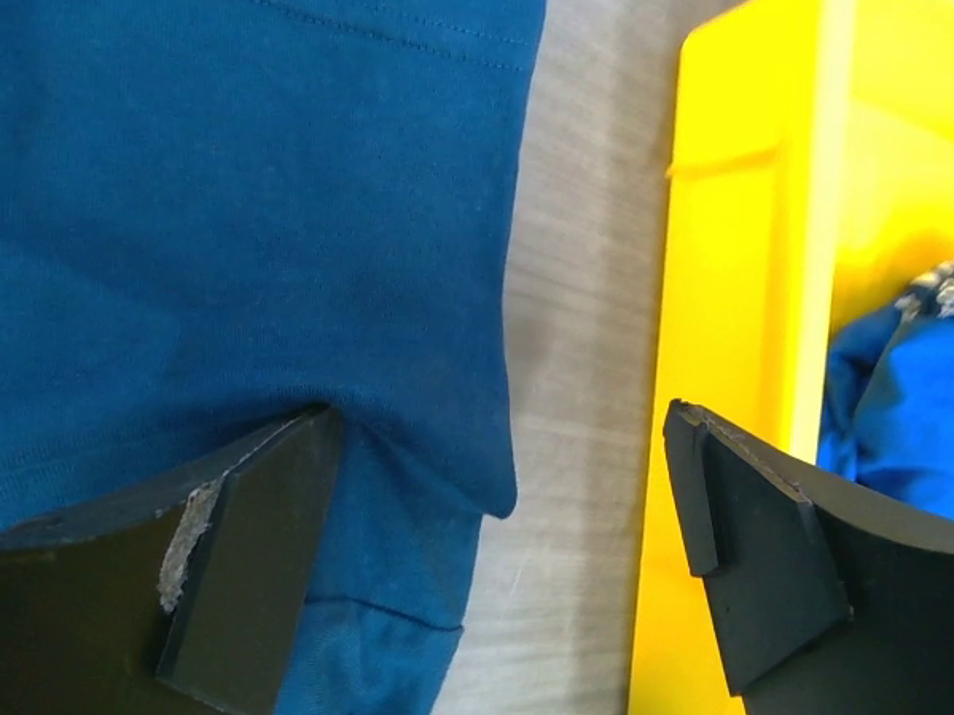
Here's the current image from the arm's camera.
If the camera wanted to lean toward the blue fabric at x=260, y=153, which way would it lean, right or left? Format: JSON
=> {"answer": "left"}
Which way does the yellow tray at x=773, y=228 travel if it's shoved inward, toward the photo's middle, right or left? Format: JSON
=> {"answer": "left"}
